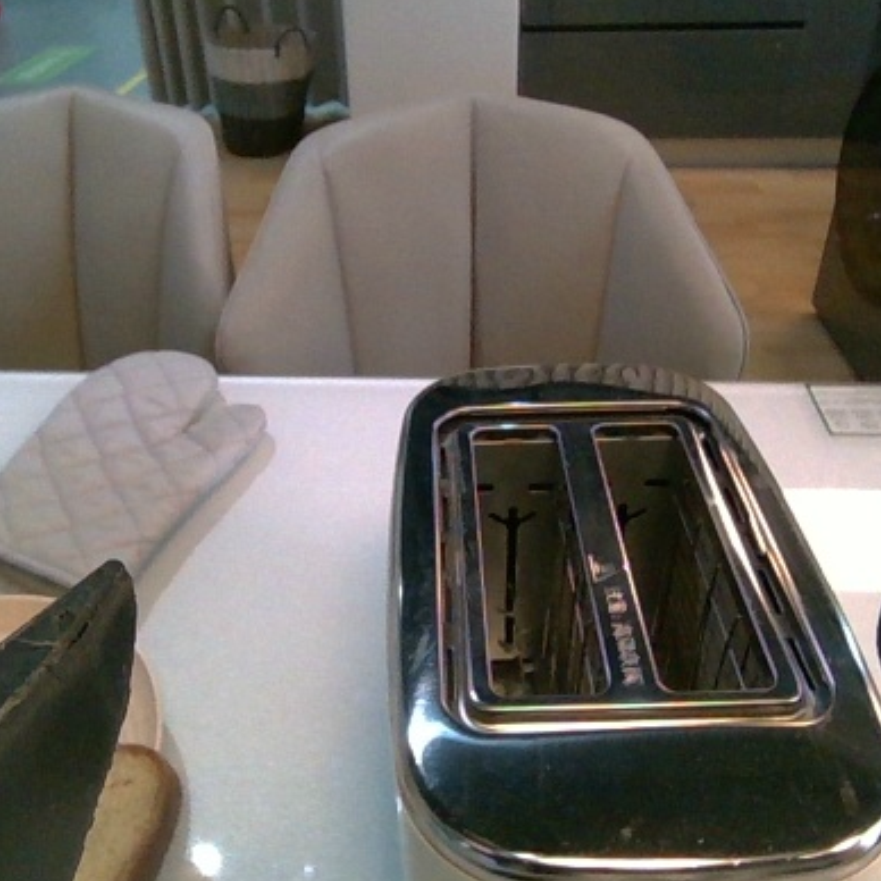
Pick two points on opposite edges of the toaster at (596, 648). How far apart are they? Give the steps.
Physical size ≈ 15.2 cm
Edges: (391, 648), (857, 648)
Size in pixels = 857 - 391 = 466 px
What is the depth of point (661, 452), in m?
0.403
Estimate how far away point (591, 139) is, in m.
0.887
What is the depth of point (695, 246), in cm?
85.9
